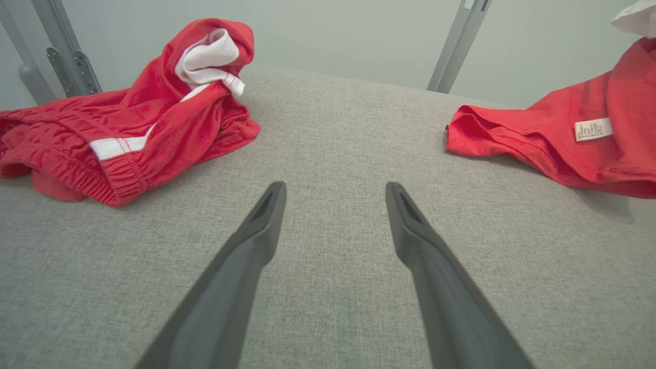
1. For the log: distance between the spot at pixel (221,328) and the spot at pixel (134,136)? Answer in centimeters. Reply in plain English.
The distance from the spot at pixel (221,328) to the spot at pixel (134,136) is 17.3 centimeters.
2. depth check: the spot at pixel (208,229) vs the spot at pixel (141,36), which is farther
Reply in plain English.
Depth comparison of the spot at pixel (208,229) and the spot at pixel (141,36): the farther is the spot at pixel (141,36).
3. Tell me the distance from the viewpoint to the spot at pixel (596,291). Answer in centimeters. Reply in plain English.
Looking through the camera, the spot at pixel (596,291) is about 16.9 centimeters away.
